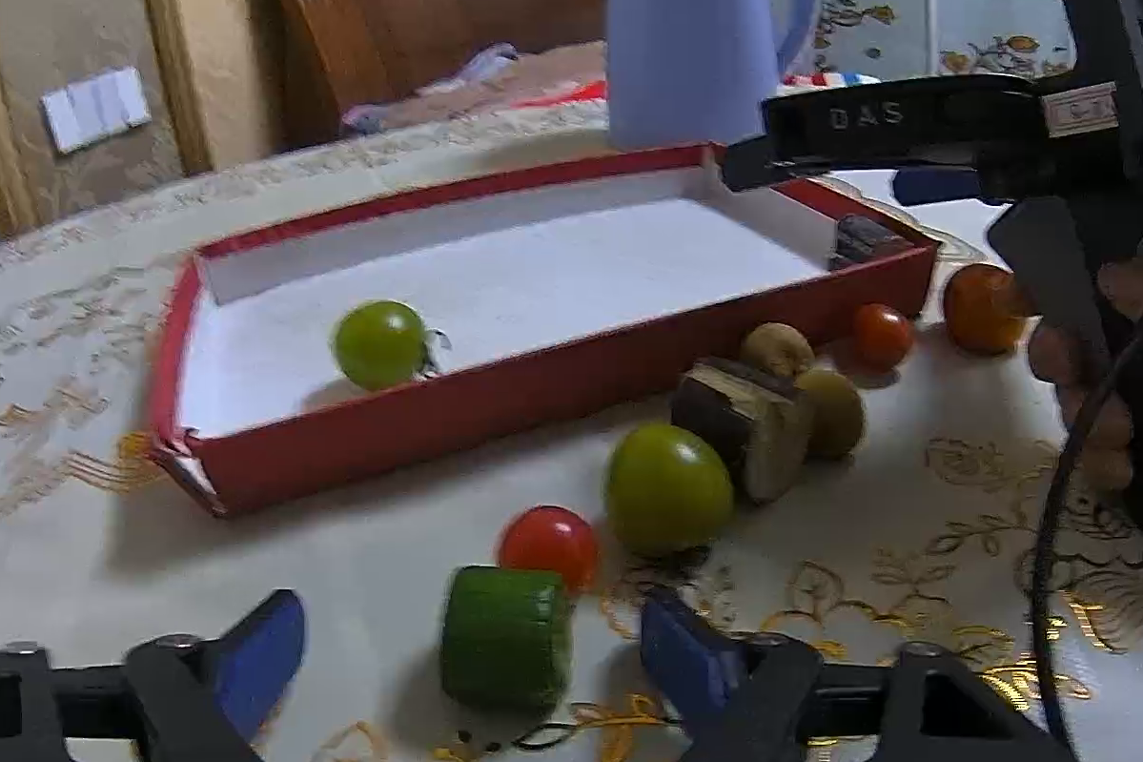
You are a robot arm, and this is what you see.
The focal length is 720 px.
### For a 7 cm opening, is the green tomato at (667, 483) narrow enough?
yes

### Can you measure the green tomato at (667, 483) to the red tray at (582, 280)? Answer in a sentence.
Measured point to point, the green tomato at (667, 483) and the red tray at (582, 280) are 17.8 cm apart.

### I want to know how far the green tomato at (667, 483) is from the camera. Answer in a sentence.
The green tomato at (667, 483) lies at roughly 17.4 cm from the camera.

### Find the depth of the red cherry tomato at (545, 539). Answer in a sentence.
The estimated depth of the red cherry tomato at (545, 539) from the camera is 16.2 cm.

